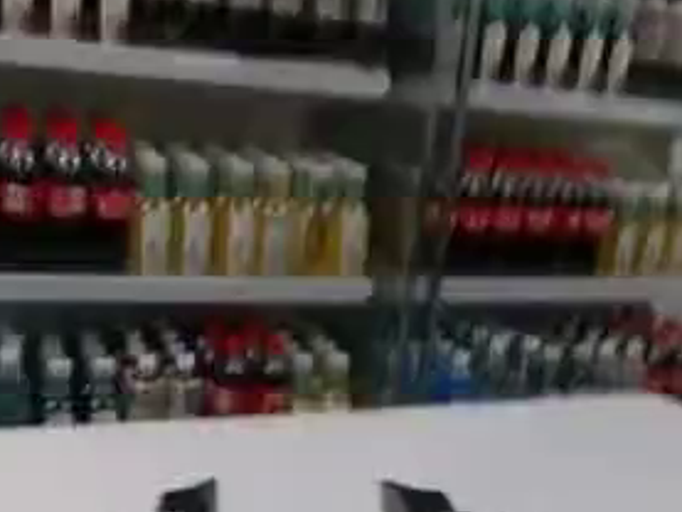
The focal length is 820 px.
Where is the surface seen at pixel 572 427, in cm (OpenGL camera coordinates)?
(19.6, -14.7, -71.0)

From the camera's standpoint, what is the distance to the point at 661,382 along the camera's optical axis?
6.118 feet

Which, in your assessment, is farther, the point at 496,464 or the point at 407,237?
the point at 407,237

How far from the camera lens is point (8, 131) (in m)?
1.231

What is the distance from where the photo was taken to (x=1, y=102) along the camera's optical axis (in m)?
1.480

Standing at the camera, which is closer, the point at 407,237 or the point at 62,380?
the point at 62,380

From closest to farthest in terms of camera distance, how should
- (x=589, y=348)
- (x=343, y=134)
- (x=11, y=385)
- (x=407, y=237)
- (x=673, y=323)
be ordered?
(x=11, y=385) → (x=407, y=237) → (x=343, y=134) → (x=589, y=348) → (x=673, y=323)

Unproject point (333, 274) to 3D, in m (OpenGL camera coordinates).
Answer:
(-0.017, -0.035, -1.484)

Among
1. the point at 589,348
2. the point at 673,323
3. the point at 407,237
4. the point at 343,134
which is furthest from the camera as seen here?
the point at 673,323

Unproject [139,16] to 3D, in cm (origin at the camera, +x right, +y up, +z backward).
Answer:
(-32.3, 38.1, -128.8)

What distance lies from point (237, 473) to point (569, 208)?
1.285 metres

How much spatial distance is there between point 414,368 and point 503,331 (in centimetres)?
37.8

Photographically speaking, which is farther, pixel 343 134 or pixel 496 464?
pixel 343 134

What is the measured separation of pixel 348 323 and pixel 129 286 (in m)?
0.491

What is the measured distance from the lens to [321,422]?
645mm

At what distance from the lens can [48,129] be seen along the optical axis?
4.230 ft

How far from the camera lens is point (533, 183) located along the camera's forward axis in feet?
5.387

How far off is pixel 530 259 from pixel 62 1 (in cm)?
102.8

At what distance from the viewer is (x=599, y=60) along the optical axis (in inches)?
65.63

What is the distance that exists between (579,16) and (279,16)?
614 mm

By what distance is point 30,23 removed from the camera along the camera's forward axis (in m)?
1.220

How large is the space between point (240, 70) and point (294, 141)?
1.503 feet

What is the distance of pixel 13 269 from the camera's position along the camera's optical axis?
1217mm
